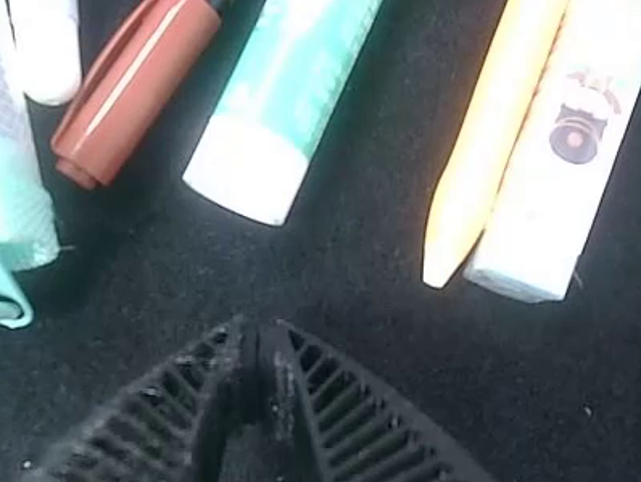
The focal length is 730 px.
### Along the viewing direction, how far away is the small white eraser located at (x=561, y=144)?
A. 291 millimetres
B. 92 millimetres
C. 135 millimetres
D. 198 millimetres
C

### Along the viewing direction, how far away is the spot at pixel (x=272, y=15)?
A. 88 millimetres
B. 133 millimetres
B

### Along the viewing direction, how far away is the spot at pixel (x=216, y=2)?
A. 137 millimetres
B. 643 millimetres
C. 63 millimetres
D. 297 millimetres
A

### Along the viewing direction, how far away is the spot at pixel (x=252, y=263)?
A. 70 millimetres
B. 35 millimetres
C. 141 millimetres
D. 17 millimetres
C

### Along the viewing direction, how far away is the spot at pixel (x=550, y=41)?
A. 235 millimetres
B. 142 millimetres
B

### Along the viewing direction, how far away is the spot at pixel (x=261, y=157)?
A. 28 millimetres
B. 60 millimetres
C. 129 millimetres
C

